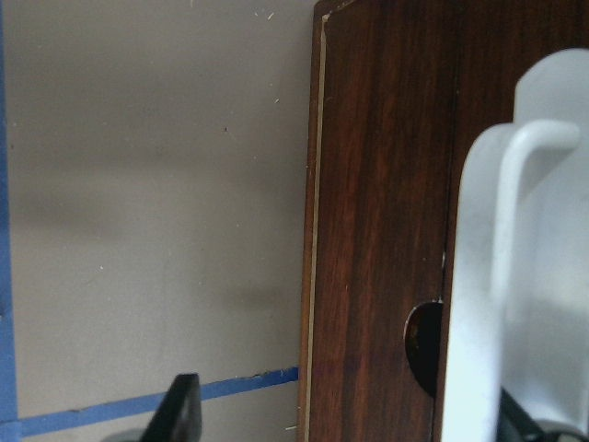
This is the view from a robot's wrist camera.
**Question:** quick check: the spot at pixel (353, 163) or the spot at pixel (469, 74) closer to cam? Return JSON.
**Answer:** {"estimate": "spot at pixel (469, 74)"}

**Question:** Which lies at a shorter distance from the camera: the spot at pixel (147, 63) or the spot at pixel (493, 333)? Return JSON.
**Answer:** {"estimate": "spot at pixel (493, 333)"}

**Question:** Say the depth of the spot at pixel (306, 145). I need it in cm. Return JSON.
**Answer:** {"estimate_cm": 26.5}

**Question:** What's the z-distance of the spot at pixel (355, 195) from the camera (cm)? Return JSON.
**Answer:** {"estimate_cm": 22.2}

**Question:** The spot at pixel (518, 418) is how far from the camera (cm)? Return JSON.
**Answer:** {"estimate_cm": 11.4}

